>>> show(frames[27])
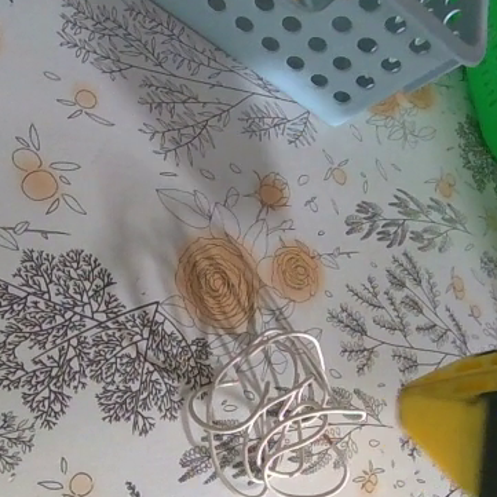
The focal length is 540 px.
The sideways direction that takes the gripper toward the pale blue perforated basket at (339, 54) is right.
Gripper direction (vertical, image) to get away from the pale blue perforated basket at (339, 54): down.
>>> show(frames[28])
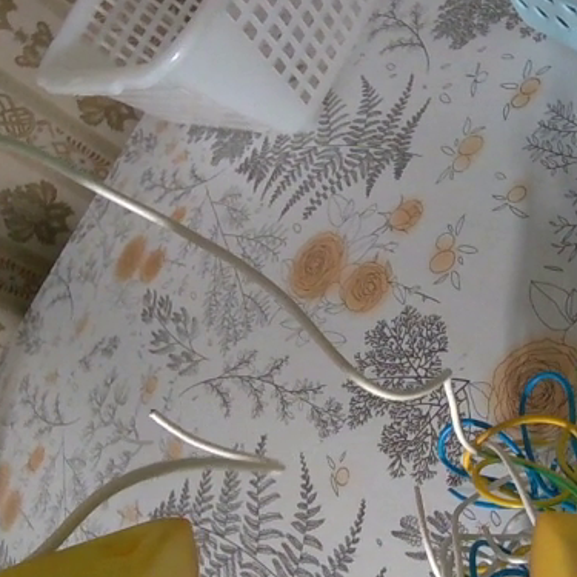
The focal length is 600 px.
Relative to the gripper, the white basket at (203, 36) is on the left.
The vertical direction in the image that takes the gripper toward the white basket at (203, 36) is up.
